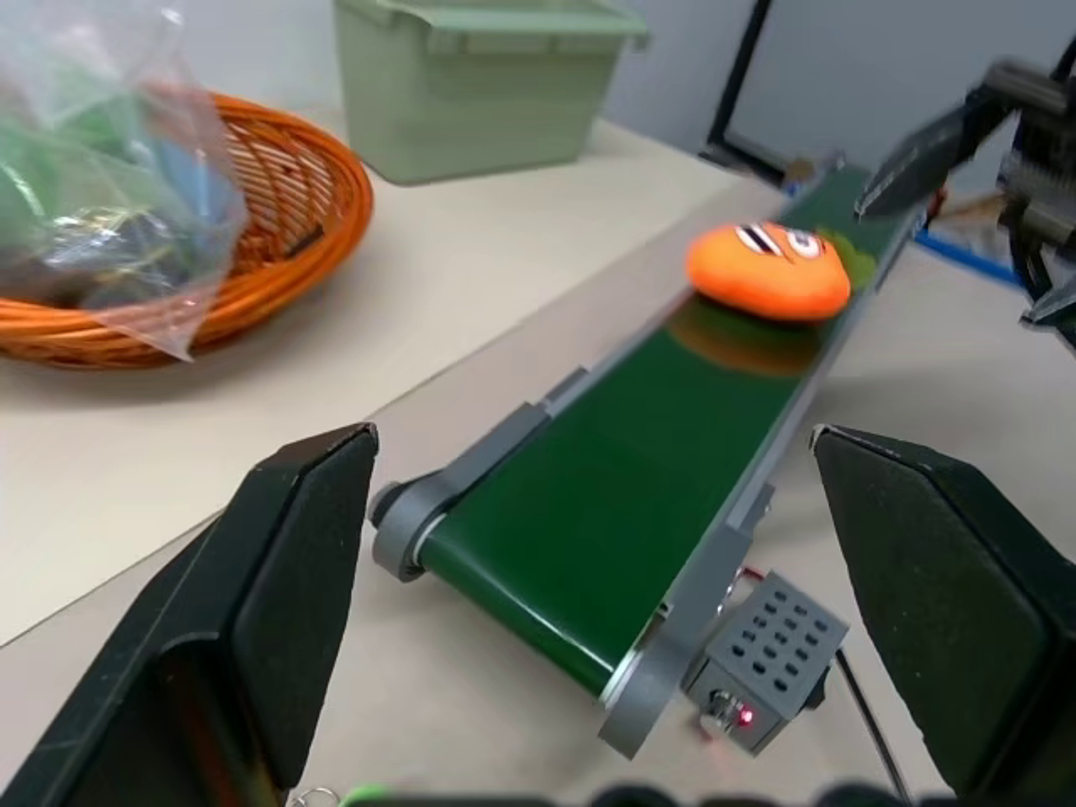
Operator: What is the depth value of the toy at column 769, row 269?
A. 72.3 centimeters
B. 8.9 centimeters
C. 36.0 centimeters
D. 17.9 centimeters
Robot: C. 36.0 centimeters
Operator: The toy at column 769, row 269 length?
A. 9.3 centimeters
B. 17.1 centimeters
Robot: A. 9.3 centimeters
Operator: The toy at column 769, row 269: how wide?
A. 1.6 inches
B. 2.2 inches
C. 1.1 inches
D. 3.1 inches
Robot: B. 2.2 inches
